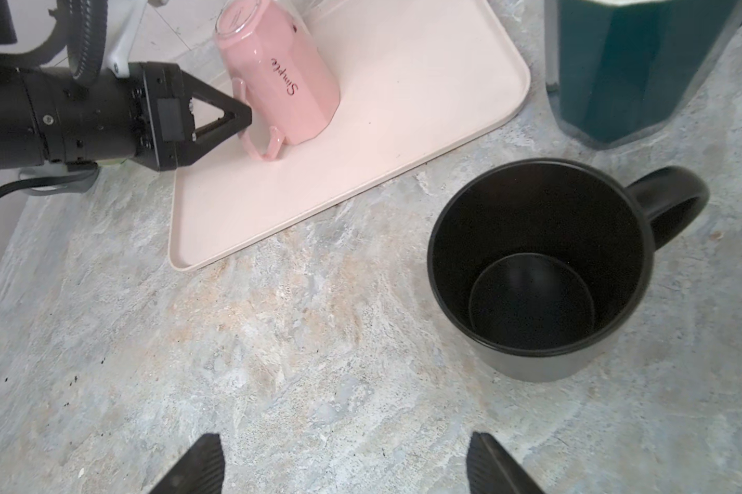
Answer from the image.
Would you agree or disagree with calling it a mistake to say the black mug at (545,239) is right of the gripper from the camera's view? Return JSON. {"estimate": "disagree"}
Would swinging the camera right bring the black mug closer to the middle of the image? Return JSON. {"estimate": "yes"}
